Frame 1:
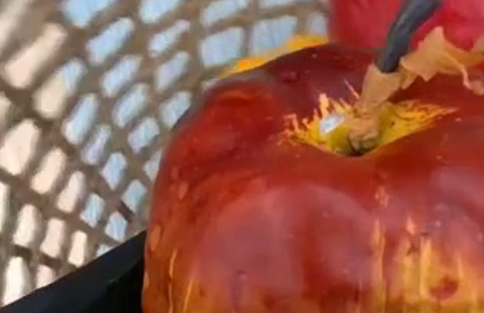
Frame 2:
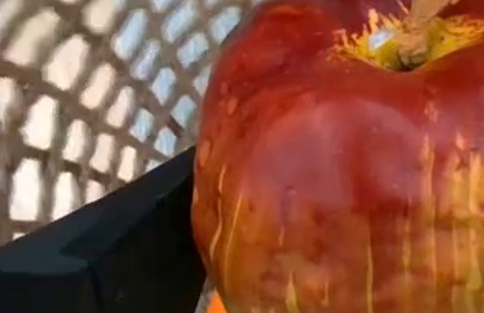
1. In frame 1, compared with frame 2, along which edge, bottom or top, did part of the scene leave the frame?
Bottom
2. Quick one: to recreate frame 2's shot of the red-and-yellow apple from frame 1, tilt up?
No
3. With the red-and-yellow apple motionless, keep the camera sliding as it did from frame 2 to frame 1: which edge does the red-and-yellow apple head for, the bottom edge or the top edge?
The bottom edge
